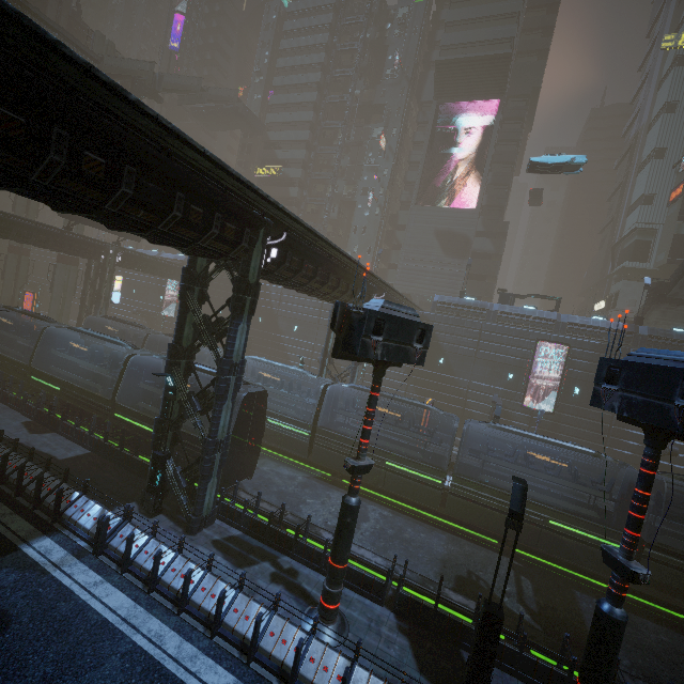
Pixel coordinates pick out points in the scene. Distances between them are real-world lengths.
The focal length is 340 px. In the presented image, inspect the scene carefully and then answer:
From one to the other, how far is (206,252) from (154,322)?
1826 inches

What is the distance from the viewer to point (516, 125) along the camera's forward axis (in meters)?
46.9

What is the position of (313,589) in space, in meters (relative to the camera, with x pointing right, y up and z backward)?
(-0.94, -8.20, -11.33)

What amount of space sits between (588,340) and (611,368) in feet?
90.5

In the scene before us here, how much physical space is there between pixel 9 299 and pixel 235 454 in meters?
50.1

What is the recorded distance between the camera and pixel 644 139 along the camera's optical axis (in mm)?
49562

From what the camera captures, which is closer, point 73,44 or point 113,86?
point 113,86

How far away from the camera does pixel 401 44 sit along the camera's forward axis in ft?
169

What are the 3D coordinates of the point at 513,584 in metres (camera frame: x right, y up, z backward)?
(7.74, -10.93, -15.44)

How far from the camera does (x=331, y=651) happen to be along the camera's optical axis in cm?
855

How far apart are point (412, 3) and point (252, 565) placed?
71130mm

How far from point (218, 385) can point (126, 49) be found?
105525mm

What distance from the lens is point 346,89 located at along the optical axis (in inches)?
2158

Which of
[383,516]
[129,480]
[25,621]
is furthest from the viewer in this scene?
[383,516]

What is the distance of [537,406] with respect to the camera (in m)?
32.2

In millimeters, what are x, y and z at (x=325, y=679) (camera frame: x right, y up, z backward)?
(-395, -8034, -8148)

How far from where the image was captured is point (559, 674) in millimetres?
9297

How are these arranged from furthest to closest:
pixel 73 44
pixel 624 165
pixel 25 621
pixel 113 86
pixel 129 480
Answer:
pixel 624 165, pixel 73 44, pixel 129 480, pixel 25 621, pixel 113 86

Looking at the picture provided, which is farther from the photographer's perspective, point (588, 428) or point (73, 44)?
point (73, 44)

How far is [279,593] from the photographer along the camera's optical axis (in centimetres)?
926

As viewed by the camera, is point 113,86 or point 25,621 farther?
point 25,621

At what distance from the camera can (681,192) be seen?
41.0 meters

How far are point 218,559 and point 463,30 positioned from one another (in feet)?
199
